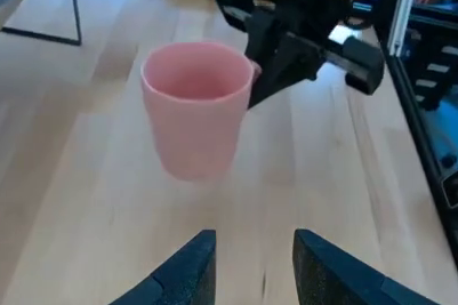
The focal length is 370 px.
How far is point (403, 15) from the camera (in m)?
0.67
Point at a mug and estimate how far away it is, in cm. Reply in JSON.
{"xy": [197, 73], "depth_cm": 33.8}
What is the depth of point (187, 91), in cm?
34.5
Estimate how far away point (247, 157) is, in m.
0.47
